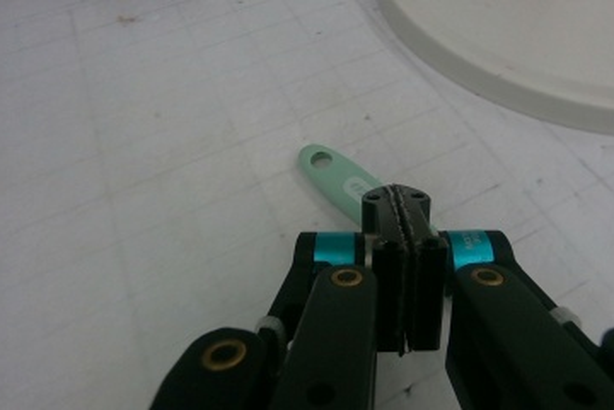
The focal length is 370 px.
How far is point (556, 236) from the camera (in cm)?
11.5
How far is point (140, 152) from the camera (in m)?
0.14
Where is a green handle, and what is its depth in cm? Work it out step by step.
Location: (335, 175)
Endpoints: (324, 195), (349, 160)
Size in the image = sqrt((349 - 324)^2 + (195 - 160)^2) = 43 px
Real size ≈ 1.6 cm
Depth = focal length * real size / size in the image = 370 * 1.6 / 43 = 13.8 cm
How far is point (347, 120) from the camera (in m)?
0.14
